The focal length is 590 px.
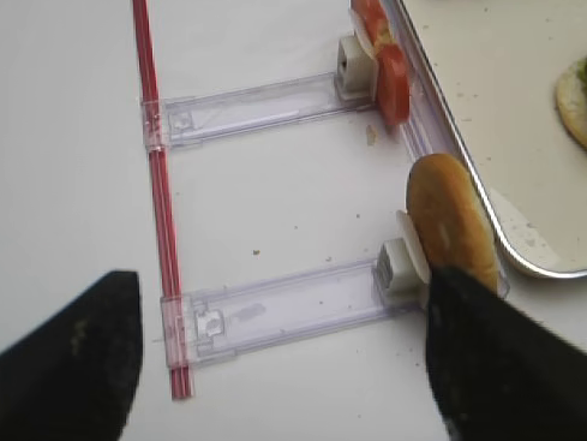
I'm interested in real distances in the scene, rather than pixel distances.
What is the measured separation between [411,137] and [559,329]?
140mm

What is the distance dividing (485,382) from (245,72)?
343mm

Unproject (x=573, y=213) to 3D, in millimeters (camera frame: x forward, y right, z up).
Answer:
(350, 163, 5)

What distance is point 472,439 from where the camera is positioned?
0.101 m

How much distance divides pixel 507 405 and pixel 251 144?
1.014ft

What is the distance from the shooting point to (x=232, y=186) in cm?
36.8

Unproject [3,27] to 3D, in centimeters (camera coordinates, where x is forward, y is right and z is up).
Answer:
(43.2, -21.9, 14.6)

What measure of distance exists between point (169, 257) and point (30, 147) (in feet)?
0.421

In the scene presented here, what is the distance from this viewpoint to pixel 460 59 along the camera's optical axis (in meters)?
0.402

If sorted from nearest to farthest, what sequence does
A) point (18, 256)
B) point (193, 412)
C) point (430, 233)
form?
1. point (430, 233)
2. point (193, 412)
3. point (18, 256)

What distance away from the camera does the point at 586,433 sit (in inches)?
2.57

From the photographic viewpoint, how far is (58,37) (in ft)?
1.398

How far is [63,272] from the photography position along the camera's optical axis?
1.139 ft

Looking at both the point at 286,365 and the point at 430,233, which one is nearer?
the point at 430,233

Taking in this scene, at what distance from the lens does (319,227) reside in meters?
0.354

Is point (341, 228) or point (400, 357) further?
point (341, 228)

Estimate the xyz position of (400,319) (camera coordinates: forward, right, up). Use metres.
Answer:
(0.329, 0.058, -0.053)

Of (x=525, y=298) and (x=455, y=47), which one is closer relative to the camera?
(x=525, y=298)

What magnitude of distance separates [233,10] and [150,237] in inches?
7.45

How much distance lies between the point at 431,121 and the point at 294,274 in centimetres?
13.5

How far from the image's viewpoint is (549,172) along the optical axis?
1.189ft

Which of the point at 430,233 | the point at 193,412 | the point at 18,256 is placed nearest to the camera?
the point at 430,233

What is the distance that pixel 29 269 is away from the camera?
349 millimetres
